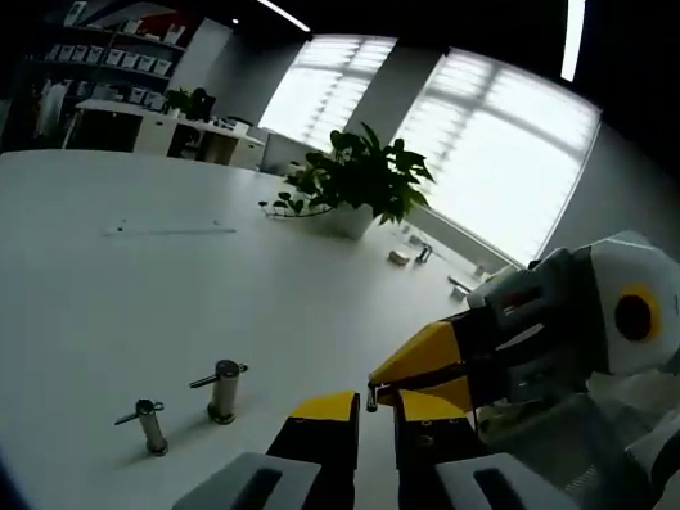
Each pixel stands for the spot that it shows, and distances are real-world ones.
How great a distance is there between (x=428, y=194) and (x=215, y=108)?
4734 mm

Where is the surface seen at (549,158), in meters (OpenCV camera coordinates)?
(1.813, -0.909, 1.772)

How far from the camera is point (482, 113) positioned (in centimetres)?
208.3

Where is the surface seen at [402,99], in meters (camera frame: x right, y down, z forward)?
(0.610, -1.648, 2.470)

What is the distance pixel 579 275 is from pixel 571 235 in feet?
7.85

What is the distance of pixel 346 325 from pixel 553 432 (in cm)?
33.8

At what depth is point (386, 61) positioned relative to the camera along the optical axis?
8.395 ft

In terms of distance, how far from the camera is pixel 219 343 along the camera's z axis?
0.27m

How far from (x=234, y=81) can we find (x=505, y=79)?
190.89 inches

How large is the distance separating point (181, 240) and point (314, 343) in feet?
0.96

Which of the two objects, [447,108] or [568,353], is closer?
[568,353]

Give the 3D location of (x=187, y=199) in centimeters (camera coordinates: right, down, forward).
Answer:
(-37.7, -13.9, 58.3)

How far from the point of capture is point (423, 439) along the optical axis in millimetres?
65

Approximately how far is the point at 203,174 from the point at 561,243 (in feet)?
8.19

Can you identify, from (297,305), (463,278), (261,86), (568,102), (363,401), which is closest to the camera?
(363,401)

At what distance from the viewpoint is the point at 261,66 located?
13.079 ft

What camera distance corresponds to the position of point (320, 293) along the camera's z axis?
0.48 m

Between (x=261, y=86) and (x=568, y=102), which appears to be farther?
(x=261, y=86)

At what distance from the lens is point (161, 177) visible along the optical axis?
0.63 meters

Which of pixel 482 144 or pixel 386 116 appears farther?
pixel 386 116

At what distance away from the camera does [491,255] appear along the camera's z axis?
2071 mm

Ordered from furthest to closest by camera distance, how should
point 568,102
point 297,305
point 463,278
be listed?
point 568,102
point 463,278
point 297,305

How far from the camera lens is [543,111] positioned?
1742 mm
